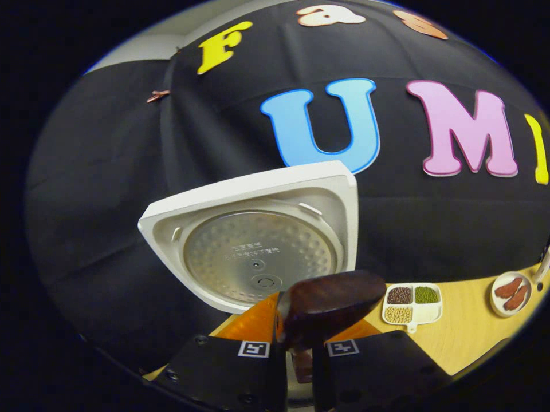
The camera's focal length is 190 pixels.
How much farther into the scene does the surface at (x=148, y=161) lie than the surface at (x=311, y=125) in meters?
0.192 m
Find the depth of the surface at (x=357, y=90). In meters, please.
0.338 m
Distance from camera: which is greater, the surface at (x=442, y=217) or the surface at (x=440, y=134)?
The surface at (x=442, y=217)
Report the depth value at the surface at (x=385, y=259). In meters, please.
0.461 m
Find the distance between the surface at (x=212, y=149) and the camera. In meters, please.
0.559 m
Estimate the true distance between the surface at (x=311, y=125) and the surface at (x=357, y=90). In meters, please.
0.171 m
how far apart the surface at (x=442, y=217) and the surface at (x=440, y=134)
In meters, please.
0.254 m
How far do you reckon the surface at (x=212, y=149) is from the surface at (x=385, y=259) in meters?
0.678 m
